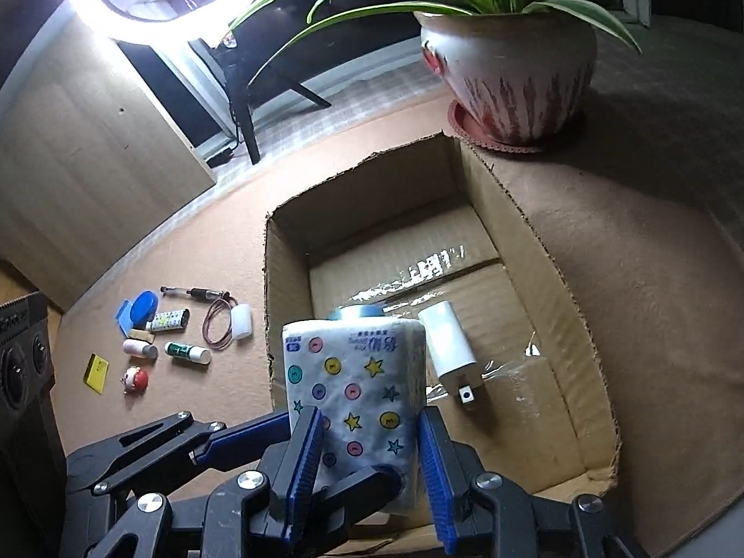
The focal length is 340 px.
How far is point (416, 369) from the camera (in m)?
0.119
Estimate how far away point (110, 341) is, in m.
0.425
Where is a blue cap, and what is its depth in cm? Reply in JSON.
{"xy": [144, 306], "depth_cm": 38.9}
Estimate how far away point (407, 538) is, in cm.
15.8
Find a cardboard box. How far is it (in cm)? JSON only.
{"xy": [417, 227], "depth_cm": 27.5}
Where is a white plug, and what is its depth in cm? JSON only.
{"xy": [454, 362], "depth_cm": 18.5}
